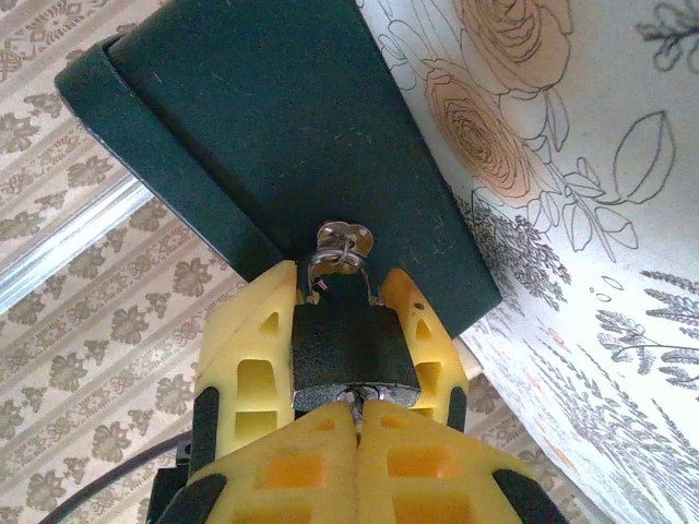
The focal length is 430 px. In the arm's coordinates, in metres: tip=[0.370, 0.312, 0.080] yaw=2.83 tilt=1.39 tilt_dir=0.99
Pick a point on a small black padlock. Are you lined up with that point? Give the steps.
Small black padlock: pixel (348, 349)
Spot straight below the gripper: (603, 257)
Offset right in the image ≈ -0.011 m
Offset up in the image ≈ -0.016 m
Image right, in the arm's axes = (cos(yaw), sin(yaw)) = (cos(2.83), sin(2.83)) = (-0.952, 0.307)
Image up, in the arm's axes = (-sin(yaw), cos(yaw)) = (-0.307, -0.952)
Move = offset right × image right + offset up × image up = -0.011 × (-0.952, 0.307) + (-0.016) × (-0.307, -0.952) = (0.015, 0.012) m
Goal = tip + move = (0.370, 0.312) + (0.015, 0.012) = (0.385, 0.324) m
Distance to move = √(0.015² + 0.012²) = 0.019 m
Lined up (within 0.02 m)? 0.019 < 0.02, so yes
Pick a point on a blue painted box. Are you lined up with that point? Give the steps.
Blue painted box: pixel (273, 132)
Spot straight below the gripper: (603, 257)
Offset right in the image ≈ -0.070 m
Offset up in the image ≈ -0.037 m (measured in the arm's xy plane; from this camera angle, the point appears above the landing spot)
Image right, in the arm's axes = (cos(yaw), sin(yaw)) = (cos(2.83), sin(2.83)) = (-0.952, 0.307)
Image up, in the arm's axes = (-sin(yaw), cos(yaw)) = (-0.307, -0.952)
Move = offset right × image right + offset up × image up = -0.070 × (-0.952, 0.307) + (-0.037) × (-0.307, -0.952) = (0.078, 0.014) m
Goal = tip + move = (0.370, 0.312) + (0.078, 0.014) = (0.448, 0.326) m
Distance to move = √(0.078² + 0.014²) = 0.079 m
Lined up (within 0.02 m)? 0.079 ≥ 0.02, so no
